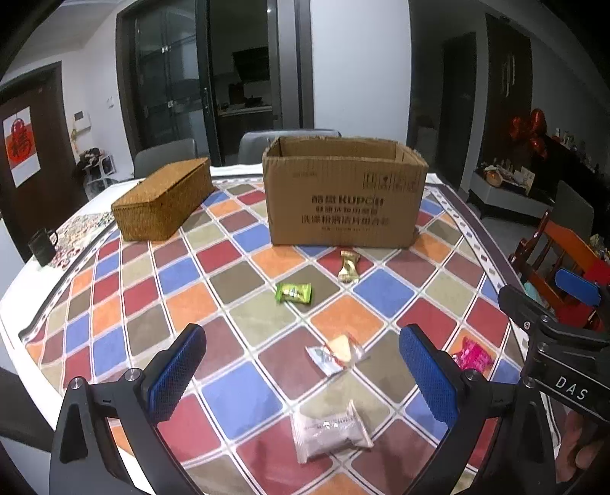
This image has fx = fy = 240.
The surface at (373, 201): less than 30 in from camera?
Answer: yes
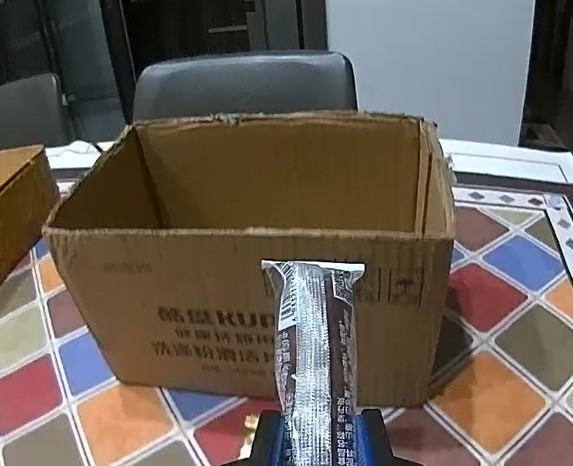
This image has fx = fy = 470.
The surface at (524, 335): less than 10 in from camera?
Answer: no
